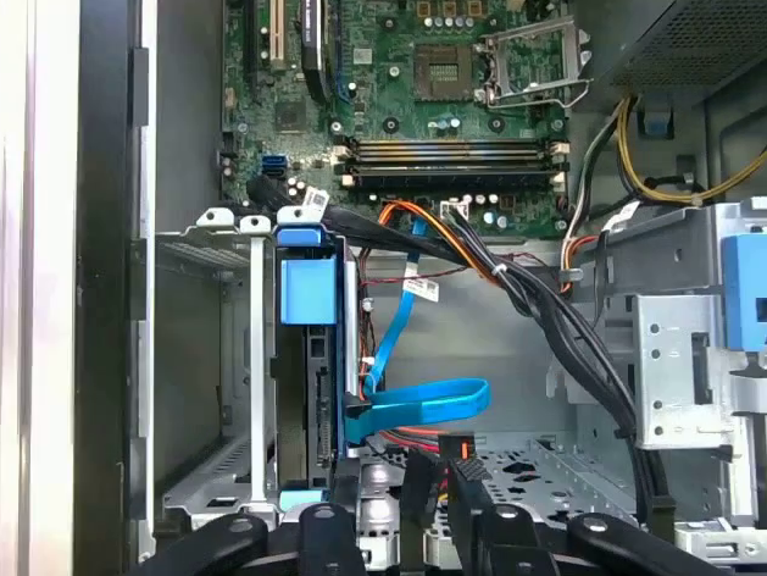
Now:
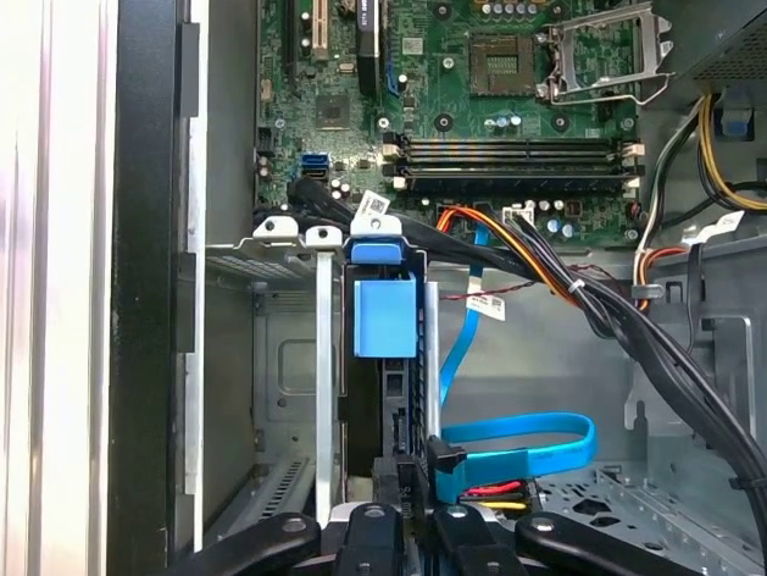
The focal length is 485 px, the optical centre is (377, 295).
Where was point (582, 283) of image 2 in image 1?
[504, 267]
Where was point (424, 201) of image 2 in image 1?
[372, 197]
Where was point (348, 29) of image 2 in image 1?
[300, 43]
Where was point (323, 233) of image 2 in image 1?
[255, 222]
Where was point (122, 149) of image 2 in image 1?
[84, 153]
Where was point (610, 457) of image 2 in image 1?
[547, 428]
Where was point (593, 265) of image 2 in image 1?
[526, 253]
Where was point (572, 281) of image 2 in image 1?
[495, 265]
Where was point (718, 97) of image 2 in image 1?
[636, 100]
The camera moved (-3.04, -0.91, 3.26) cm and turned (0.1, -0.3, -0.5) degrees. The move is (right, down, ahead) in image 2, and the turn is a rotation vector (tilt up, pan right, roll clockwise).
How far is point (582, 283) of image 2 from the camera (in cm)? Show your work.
In image 1: (504, 267)
Lens distortion: small
With the camera's turn undone = (504, 267) rotated by (-0.1, 0.3, 0.5) degrees = (507, 269)
Parallax in x = 507 - 582 = -75 px
Pixels from centre = 507 - 377 = 130 px
Depth = (focal length * move right - pixels from centre * move ahead) / parallax = (485 * (-3.04) - 130 * 3.26) / (-75) = (-1474.4 - 423.8) / (-75) = -1898.2 / (-75) = 25.3 cm
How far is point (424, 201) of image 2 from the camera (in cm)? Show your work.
In image 1: (372, 197)
Lens distortion: small
With the camera's turn undone = (372, 197) rotated by (-0.1, 0.3, 0.5) degrees = (375, 198)
Parallax in x = 375 - 424 = -49 px
Pixels from centre = 375 - 377 = -2 px
Depth = (focal length * move right - pixels from centre * move ahead) / parallax = (485 * (-3.04) - (-2) * 3.26) / (-49) = (-1474.4 - (-6.52)) / (-49) = -1467.88 / (-49) = 30.0 cm
